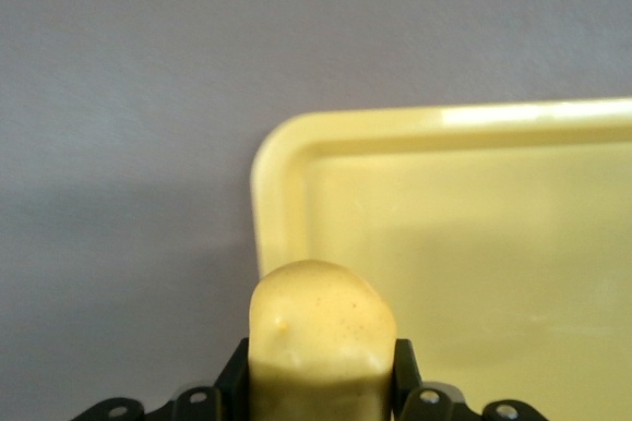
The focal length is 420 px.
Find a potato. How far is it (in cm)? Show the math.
Pixel: (321, 324)
Edges: (250, 367), (391, 373)
Apparent size = √((391 − 250)² + (373 − 367)²) = 141 px
True size ≈ 4.4 cm
Depth = focal length × true size ÷ apparent size = 420 × 4.4 ÷ 141 = 13.1 cm
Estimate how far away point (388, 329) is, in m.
0.137
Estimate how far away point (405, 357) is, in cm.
14.3
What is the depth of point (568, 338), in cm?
26.9
